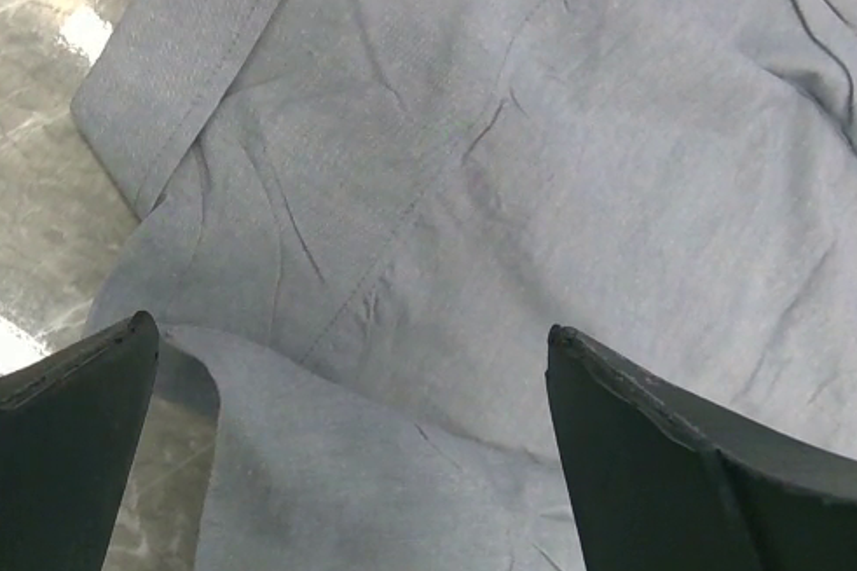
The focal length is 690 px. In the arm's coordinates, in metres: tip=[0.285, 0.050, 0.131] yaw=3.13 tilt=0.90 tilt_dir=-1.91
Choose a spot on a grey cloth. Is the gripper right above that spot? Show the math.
Grey cloth: pixel (435, 98)
Spot straight below the gripper: (249, 288)
Offset right in the picture ≈ 0.070 m
Offset up in the picture ≈ 0.073 m
Picture right, in the arm's axes = (cos(yaw), sin(yaw)) = (cos(3.13), sin(3.13)) = (-1.000, 0.012)
Picture up, in the arm's axes = (-sin(yaw), cos(yaw)) = (-0.012, -1.000)
Move = offset right × picture right + offset up × picture up = 0.070 × (-1.000, 0.012) + 0.073 × (-0.012, -1.000) = (-0.071, -0.072) m
Target = tip + move = (0.285, 0.050) + (-0.071, -0.072) = (0.214, -0.022) m
Length of the move = √((-0.071)² + (-0.072)²) = 0.101 m
Lined up (within 0.02 m)? 0.101 ≥ 0.02, so no
